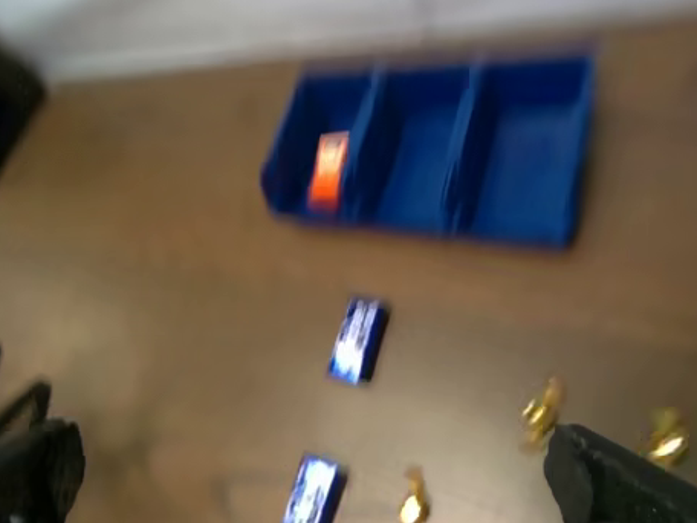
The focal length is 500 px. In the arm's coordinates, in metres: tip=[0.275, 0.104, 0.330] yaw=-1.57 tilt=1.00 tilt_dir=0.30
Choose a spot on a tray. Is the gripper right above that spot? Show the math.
Tray: pixel (470, 130)
Spot straight below the gripper: (506, 491)
Offset right in the image ≈ 0.012 m, ignoring height (the point only appears left of the landing spot because of the viewpoint)
Offset up in the image ≈ 0.292 m
Image right, in the arm's axes = (cos(yaw), sin(yaw)) = (cos(-1.57), sin(-1.57)) = (0.001, -1.000)
Image up, in the arm's axes = (-sin(yaw), cos(yaw)) = (1.000, 0.001)
Move = offset right × image right + offset up × image up = 0.012 × (0.001, -1.000) + 0.292 × (1.000, 0.001) = (0.292, -0.012) m
New position = tip + move = (0.275, 0.104) + (0.292, -0.012) = (0.567, 0.092) m
Distance to move = √(0.292² + (-0.012)²) = 0.292 m
Lined up (within 0.02 m)? 0.292 ≥ 0.02, so no
